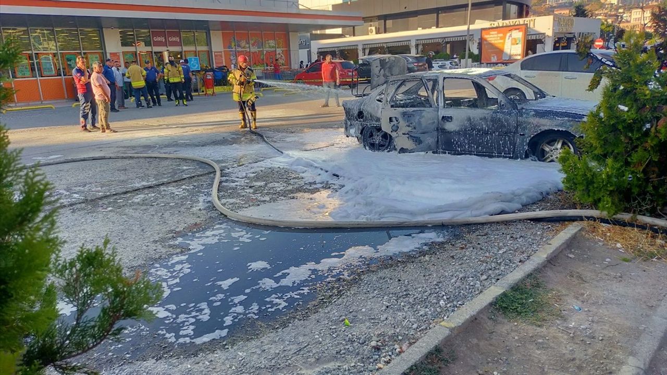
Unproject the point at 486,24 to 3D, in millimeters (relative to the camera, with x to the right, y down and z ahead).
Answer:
(11817, -12579, 38562)

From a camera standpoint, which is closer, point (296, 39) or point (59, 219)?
point (59, 219)

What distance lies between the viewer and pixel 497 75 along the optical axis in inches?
326

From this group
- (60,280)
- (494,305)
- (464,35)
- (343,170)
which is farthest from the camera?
(464,35)

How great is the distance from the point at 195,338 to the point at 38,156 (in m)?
8.82

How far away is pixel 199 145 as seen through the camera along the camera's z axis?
11203mm

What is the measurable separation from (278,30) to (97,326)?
32571 millimetres

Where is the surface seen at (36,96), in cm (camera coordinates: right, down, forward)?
(-1400, -431, 2362)

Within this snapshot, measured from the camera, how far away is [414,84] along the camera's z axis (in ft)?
28.1

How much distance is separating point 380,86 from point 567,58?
7111mm

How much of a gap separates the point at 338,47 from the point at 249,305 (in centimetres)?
5442

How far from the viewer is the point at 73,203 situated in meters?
7.03

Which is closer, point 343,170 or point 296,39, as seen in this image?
point 343,170

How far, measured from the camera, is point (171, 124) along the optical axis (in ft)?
49.3

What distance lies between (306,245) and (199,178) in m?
3.52

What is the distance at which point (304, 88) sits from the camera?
25.3 m

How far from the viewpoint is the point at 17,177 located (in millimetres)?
1608

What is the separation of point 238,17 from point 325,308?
25446 mm

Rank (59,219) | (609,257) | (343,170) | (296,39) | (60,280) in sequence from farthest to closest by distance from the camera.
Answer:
(296,39) → (343,170) → (59,219) → (609,257) → (60,280)

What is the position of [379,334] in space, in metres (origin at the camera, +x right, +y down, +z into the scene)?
(0.32, 1.01, 3.45)

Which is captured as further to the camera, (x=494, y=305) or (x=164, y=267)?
(x=164, y=267)

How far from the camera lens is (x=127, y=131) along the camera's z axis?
45.4 ft

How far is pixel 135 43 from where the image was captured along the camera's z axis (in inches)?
1050
